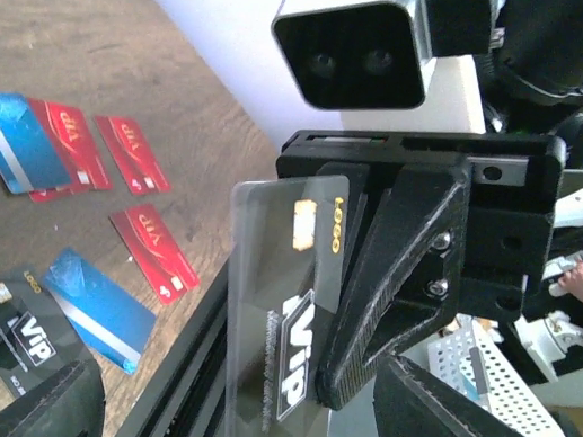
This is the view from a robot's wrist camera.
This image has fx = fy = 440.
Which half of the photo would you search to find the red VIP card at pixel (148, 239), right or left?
left
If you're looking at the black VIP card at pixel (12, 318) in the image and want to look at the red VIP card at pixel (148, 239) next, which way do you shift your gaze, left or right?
right
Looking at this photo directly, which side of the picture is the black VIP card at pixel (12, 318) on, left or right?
left
